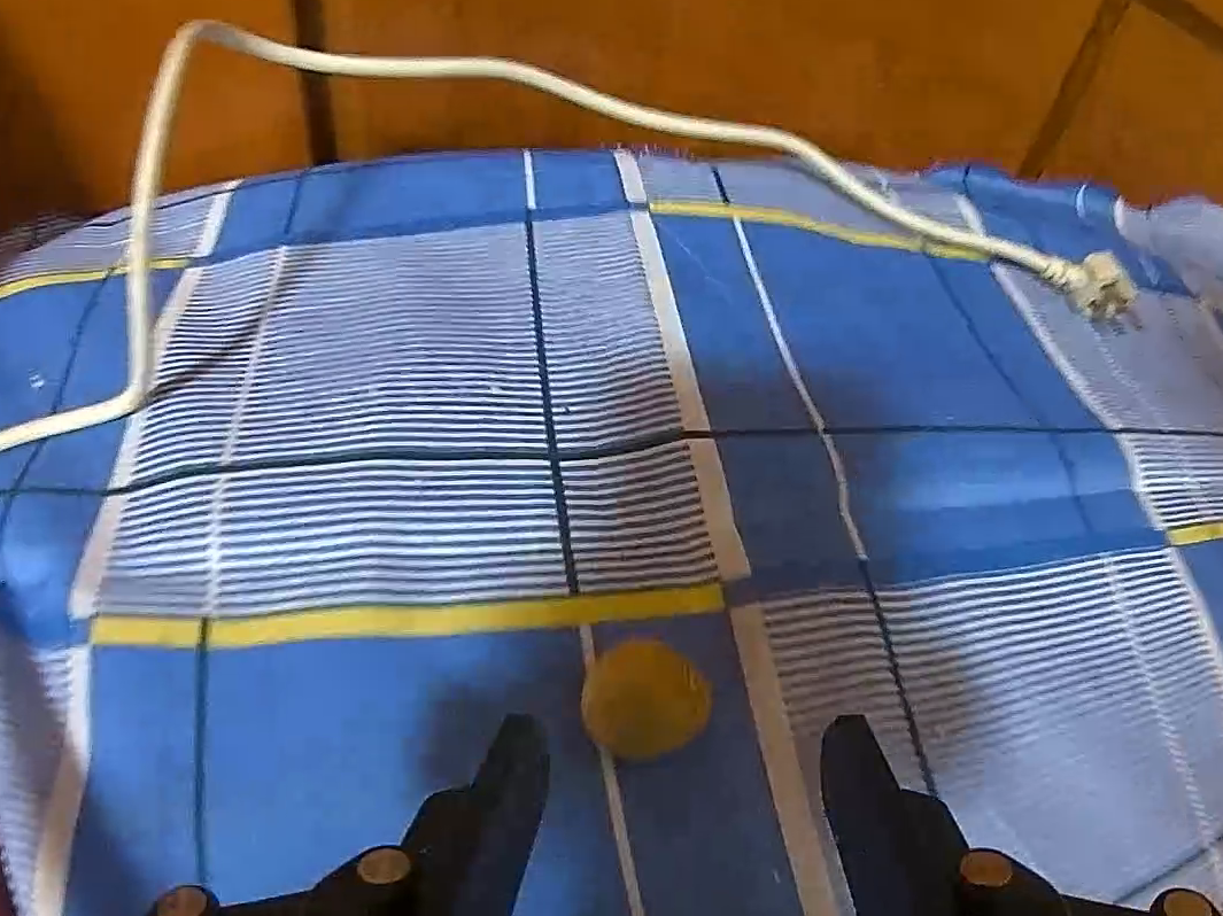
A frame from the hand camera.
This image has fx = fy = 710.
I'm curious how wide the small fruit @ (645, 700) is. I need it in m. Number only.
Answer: 0.028
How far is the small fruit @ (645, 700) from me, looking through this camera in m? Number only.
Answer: 0.140
